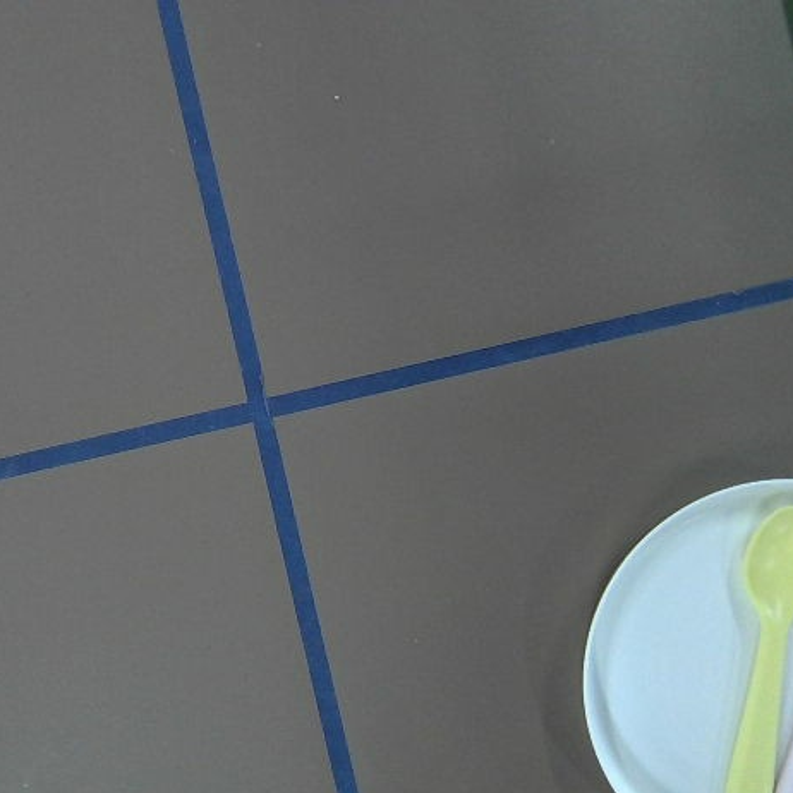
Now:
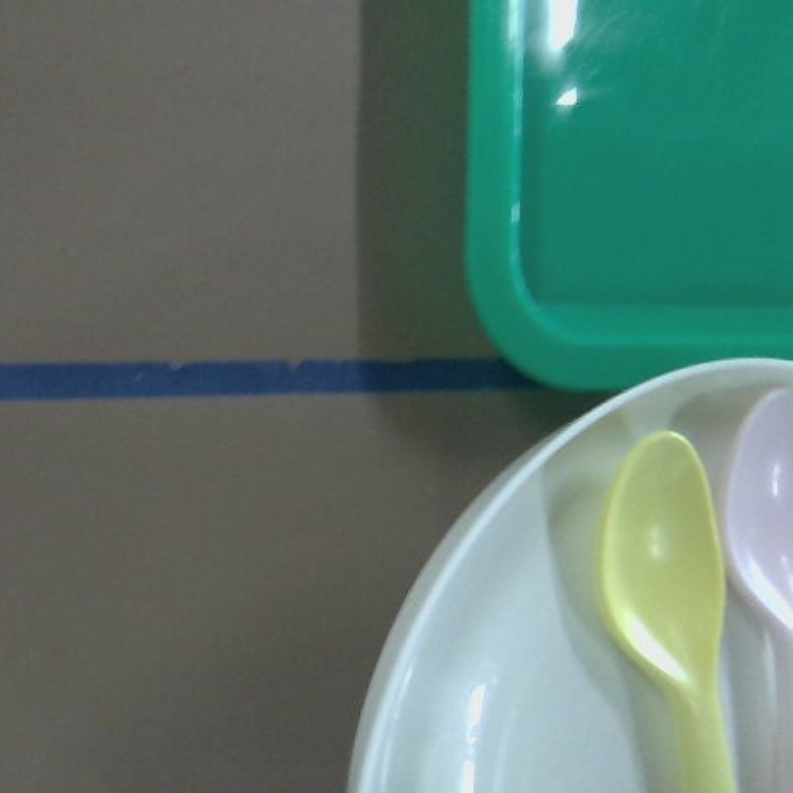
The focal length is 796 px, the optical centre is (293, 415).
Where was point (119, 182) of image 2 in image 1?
[687, 199]
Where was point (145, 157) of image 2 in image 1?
[698, 181]
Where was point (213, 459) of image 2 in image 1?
[768, 341]
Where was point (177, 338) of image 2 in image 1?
[735, 277]
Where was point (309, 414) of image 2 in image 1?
out of view
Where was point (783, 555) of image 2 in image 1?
out of view
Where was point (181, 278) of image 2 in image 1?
[730, 243]
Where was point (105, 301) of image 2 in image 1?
[692, 265]
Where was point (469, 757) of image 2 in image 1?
out of view
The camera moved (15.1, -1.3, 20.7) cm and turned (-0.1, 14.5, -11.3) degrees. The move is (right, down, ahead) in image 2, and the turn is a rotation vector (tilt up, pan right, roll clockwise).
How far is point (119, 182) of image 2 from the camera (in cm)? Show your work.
Match in image 1: (687, 199)
Lens distortion: small
Without the rotation = (687, 199) rotated by (0.1, -14.5, 11.3) degrees = (492, 272)
Shift in x = 492 - 119 = 373 px
Pixels from centre = 492 - 293 = 199 px
Depth = (focal length * move right - pixels from centre * move ahead) / shift = (796 * 15.1 - 199 * 20.7) / 373 = (12019.6 - 4119.3) / 373 = 7900.3 / 373 = 21.2 cm
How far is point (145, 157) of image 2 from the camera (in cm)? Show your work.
Match in image 1: (698, 181)
Lens distortion: small
Without the rotation = (698, 181) rotated by (0.1, -14.5, 11.3) degrees = (503, 259)
Shift in x = 503 - 145 = 358 px
Pixels from centre = 503 - 293 = 210 px
Depth = (focal length * move right - pixels from centre * move ahead) / shift = (796 * 15.1 - 210 * 20.7) / 358 = (12019.6 - 4347) / 358 = 7672.6 / 358 = 21.4 cm
